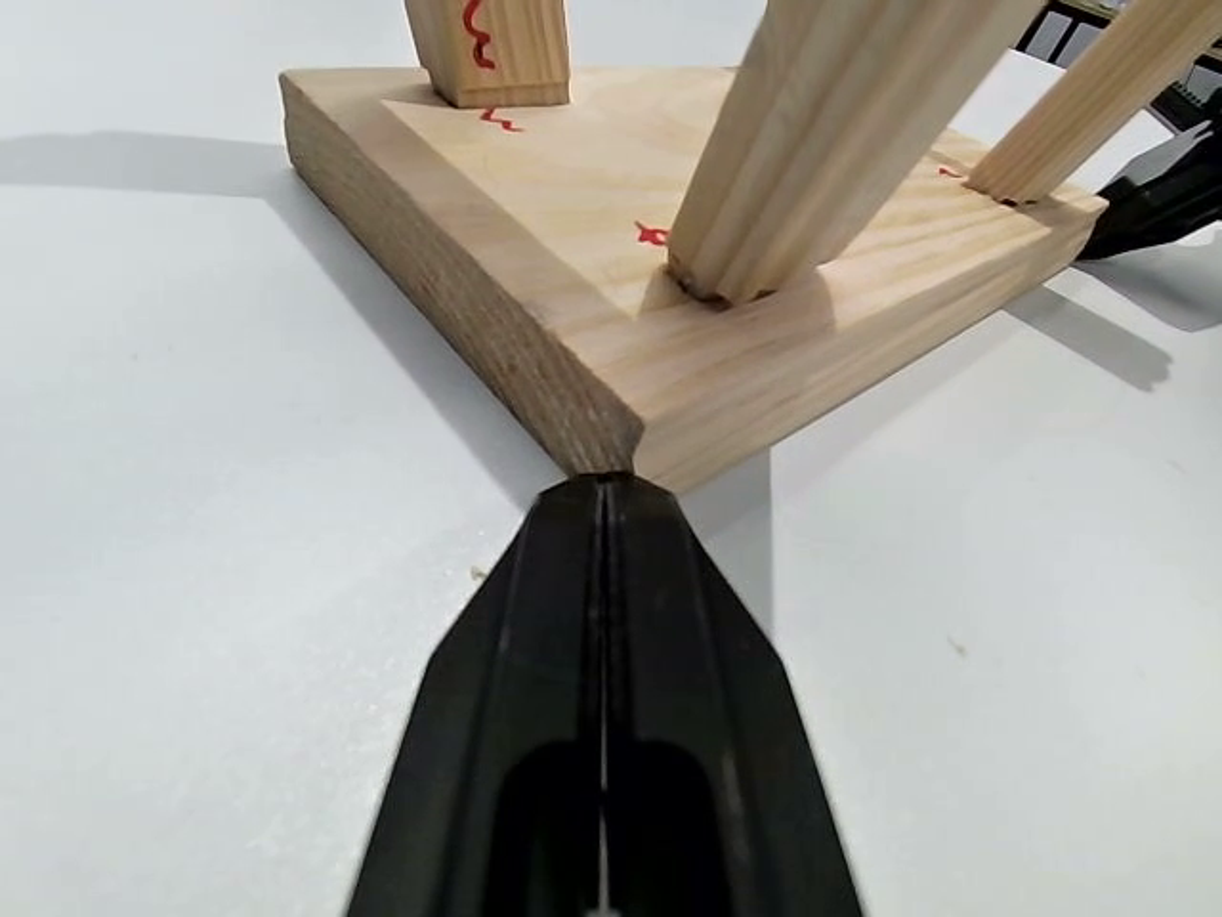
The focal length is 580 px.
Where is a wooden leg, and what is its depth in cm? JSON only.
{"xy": [1156, 37], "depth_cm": 15.4}
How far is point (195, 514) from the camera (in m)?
0.091
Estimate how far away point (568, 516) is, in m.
0.077
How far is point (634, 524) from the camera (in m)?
0.075
